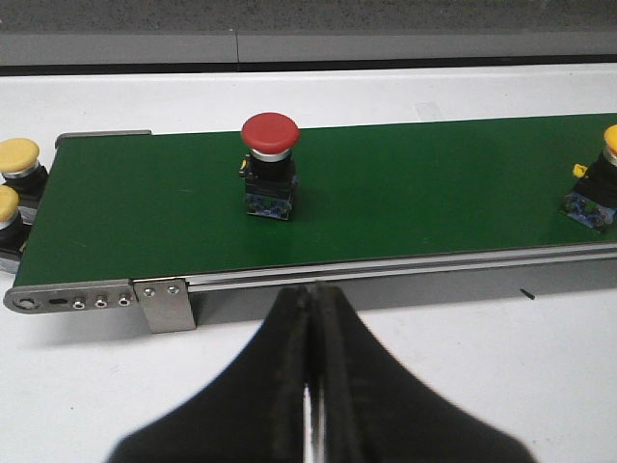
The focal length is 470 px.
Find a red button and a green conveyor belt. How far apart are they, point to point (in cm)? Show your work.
Red button: pixel (268, 132), depth ≈ 31.2 cm
Green conveyor belt: pixel (138, 206), depth ≈ 36.0 cm
Offset across the image ≈ 11.3 cm
Depth offset = 36.0 - 31.2 = 4.8 cm
Distance = √(offset across the image² + depth offset²) = √(11.3² + 4.8²) = 12.3 cm
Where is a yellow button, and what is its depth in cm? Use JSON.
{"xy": [17, 151], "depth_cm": 38.3}
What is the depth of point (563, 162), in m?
0.420
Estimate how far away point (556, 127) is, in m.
0.453
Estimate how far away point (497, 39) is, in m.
0.621
